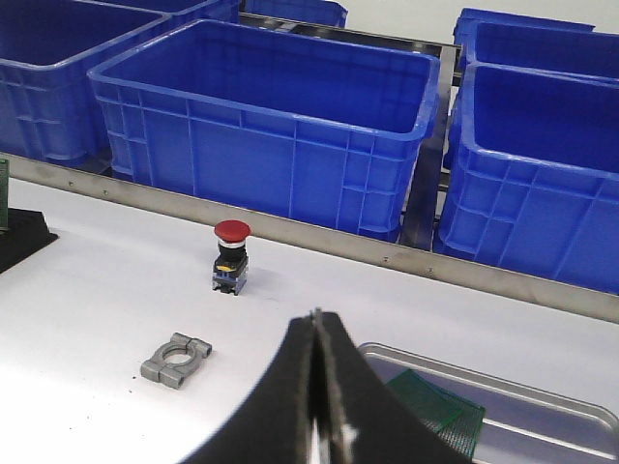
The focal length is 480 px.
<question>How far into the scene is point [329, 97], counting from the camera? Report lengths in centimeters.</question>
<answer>83.8 centimetres.</answer>
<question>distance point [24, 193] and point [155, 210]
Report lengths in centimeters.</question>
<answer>18.6 centimetres.</answer>
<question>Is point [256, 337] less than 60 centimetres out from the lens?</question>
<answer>Yep.</answer>
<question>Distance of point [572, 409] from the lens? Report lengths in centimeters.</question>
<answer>43.4 centimetres.</answer>
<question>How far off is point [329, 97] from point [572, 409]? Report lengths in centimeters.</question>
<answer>59.5 centimetres.</answer>
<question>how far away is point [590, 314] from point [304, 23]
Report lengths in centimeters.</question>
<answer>117.0 centimetres.</answer>
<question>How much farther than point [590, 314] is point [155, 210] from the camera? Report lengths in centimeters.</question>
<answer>10.3 centimetres.</answer>
